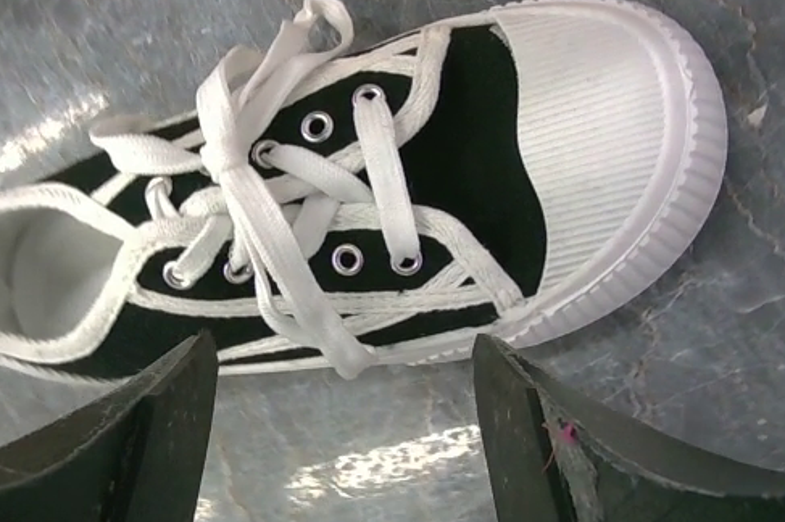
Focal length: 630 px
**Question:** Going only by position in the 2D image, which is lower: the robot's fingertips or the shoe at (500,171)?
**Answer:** The robot's fingertips.

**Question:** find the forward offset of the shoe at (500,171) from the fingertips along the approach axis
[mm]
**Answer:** 46 millimeters.

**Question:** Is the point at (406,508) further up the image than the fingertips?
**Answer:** No.

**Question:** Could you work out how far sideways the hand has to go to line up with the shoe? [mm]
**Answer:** 41 millimeters right.

